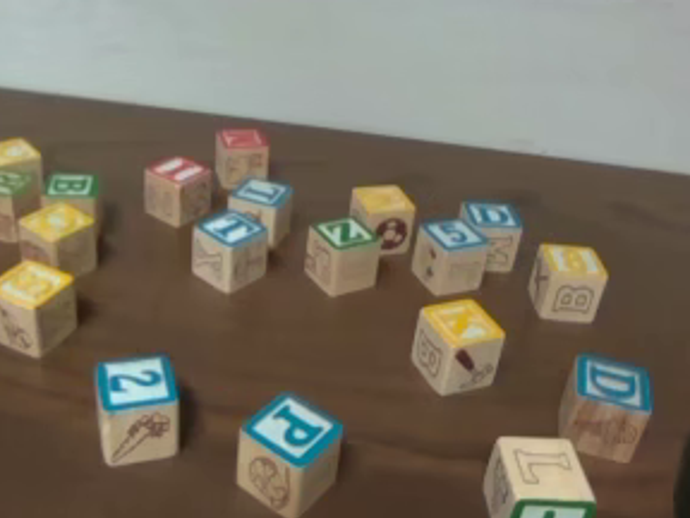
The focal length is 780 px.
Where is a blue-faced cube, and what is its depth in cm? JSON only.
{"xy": [607, 399], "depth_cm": 32.5}
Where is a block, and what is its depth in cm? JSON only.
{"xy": [293, 435], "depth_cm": 29.3}
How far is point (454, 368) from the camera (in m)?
0.357
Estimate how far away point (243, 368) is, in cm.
37.1
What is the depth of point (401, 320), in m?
0.412
